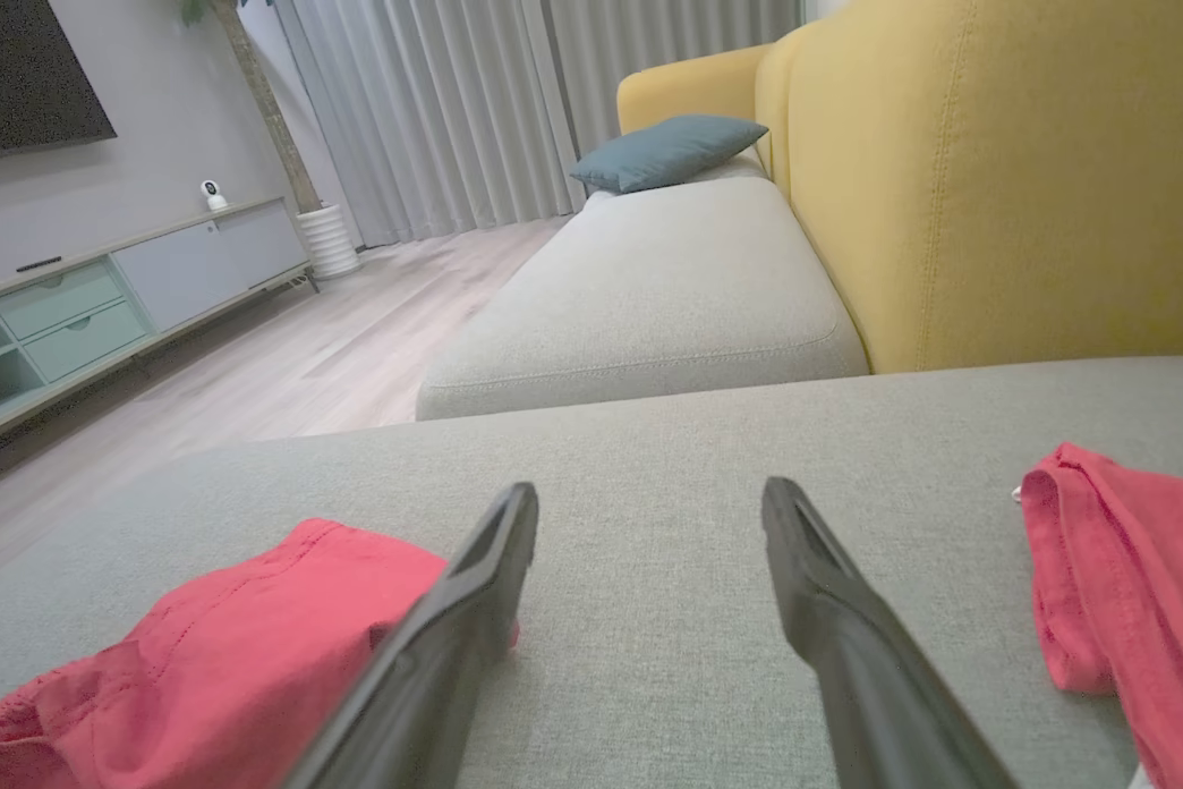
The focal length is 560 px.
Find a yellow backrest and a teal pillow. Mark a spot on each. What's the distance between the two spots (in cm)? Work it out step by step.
Yellow backrest: at (1031, 151), depth ≈ 42.2 cm
Teal pillow: at (648, 160), depth ≈ 154.2 cm
Offset across the image ≈ 64.6 cm
Depth offset = 154.2 - 42.2 = 112.0 cm
Straight-line distance = √(offset across the image² + depth offset²) = √(64.6² + 112.0²) = 129.3 cm
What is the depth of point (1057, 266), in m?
0.46
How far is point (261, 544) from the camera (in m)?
0.37
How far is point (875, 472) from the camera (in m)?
0.32
